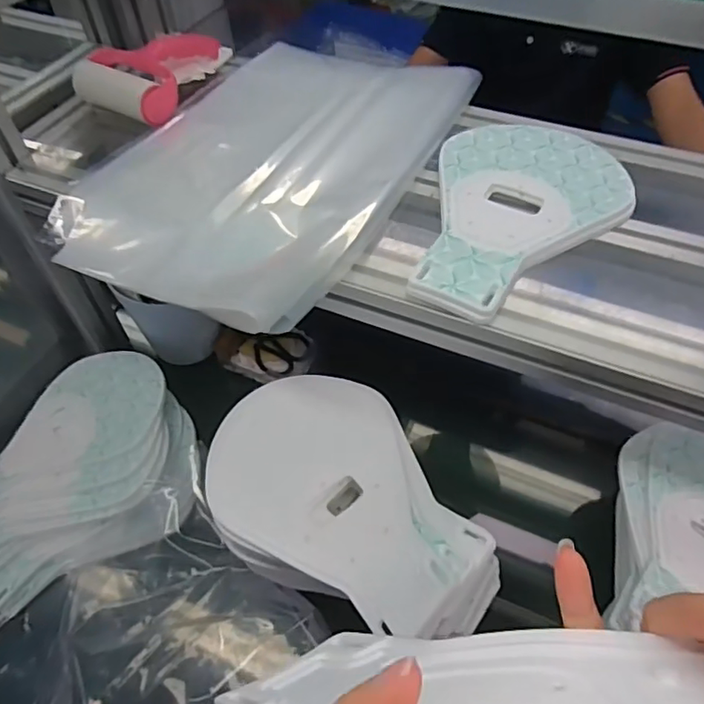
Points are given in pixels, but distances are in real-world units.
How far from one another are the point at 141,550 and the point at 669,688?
0.555 m

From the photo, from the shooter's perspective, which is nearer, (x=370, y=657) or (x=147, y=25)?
(x=370, y=657)

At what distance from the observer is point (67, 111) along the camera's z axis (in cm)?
62.6

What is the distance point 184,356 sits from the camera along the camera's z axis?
77.0 cm

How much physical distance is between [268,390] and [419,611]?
238 millimetres

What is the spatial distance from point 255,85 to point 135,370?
1.197 ft

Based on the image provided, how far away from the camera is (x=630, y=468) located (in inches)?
22.70

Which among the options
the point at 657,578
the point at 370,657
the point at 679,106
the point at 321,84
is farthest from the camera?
the point at 679,106

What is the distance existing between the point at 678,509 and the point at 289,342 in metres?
0.493

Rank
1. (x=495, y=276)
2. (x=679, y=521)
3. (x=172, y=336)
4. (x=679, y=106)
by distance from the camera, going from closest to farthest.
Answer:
(x=495, y=276), (x=679, y=521), (x=172, y=336), (x=679, y=106)

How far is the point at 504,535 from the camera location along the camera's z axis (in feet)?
3.538

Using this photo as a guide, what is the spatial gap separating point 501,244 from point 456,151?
0.449 ft

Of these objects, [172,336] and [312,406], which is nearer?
[312,406]

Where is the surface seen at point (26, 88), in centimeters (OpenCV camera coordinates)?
(-37.6, -30.5, 64.9)

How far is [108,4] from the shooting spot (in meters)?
0.685

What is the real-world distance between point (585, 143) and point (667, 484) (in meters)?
0.345

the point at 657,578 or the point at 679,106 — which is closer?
the point at 657,578

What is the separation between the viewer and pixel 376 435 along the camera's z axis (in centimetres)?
52.7

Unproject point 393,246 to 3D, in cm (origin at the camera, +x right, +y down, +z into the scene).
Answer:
(3.6, -9.1, 48.4)

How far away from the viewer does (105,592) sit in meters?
0.578

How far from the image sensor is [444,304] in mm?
433

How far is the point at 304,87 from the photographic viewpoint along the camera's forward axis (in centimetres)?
61.9

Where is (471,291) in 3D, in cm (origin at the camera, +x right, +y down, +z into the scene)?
(9.0, -4.6, 42.4)
